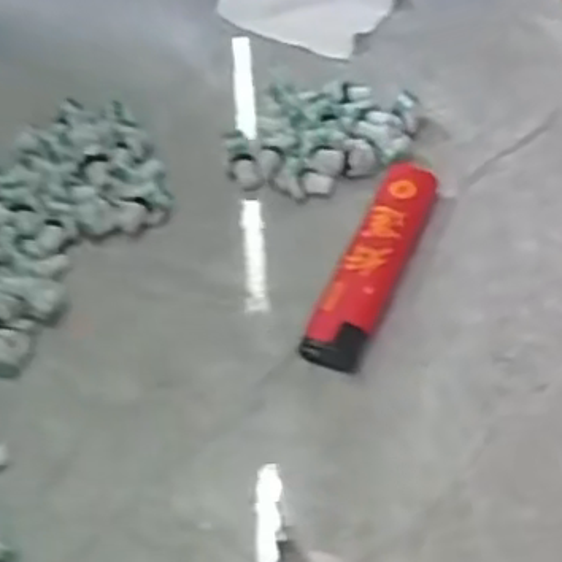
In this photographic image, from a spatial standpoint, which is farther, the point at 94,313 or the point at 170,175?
the point at 170,175

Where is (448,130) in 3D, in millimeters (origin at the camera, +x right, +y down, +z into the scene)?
(62, -55, 330)

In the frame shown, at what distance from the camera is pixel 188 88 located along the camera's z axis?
0.359 m

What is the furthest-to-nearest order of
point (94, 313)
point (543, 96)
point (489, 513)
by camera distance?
1. point (543, 96)
2. point (94, 313)
3. point (489, 513)

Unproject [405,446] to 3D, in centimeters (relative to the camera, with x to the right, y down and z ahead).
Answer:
(3.6, 4.7, 25.8)

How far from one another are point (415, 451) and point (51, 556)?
0.103m

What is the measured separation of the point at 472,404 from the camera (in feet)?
0.858

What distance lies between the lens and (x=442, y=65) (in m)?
0.354

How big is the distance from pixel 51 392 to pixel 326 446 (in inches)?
3.49

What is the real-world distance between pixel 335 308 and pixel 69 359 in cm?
8.6

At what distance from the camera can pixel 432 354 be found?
27.3cm

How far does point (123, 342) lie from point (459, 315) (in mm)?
107

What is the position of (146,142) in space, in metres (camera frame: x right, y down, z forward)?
(-0.049, -0.051, 0.341)

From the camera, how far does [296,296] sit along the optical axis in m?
0.297

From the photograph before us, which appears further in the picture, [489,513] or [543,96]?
[543,96]

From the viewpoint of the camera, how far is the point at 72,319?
30.4 centimetres

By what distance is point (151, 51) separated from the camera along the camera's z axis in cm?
37.9

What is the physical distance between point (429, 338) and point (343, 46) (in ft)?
0.469

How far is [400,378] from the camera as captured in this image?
269 millimetres

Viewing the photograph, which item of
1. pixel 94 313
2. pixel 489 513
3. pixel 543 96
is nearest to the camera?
pixel 489 513

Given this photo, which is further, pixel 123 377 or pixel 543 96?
pixel 543 96

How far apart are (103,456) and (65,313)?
55 mm

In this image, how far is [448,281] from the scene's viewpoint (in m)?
0.289
